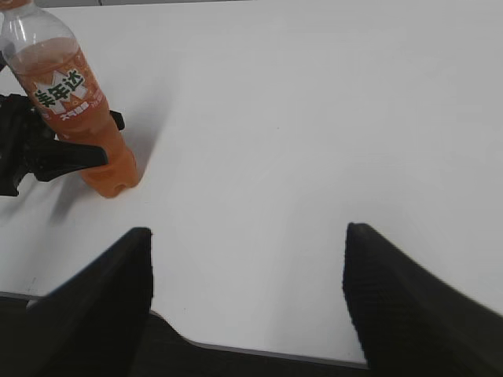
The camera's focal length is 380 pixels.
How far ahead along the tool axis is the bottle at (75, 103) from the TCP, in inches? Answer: Projected onto the approach axis, the distance from the fingertips to the bottle at (75, 103) comes to 9.6 in.
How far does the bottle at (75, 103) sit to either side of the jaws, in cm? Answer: The horizontal offset in the image from the tool tip to the bottle at (75, 103) is 15.0 cm left.
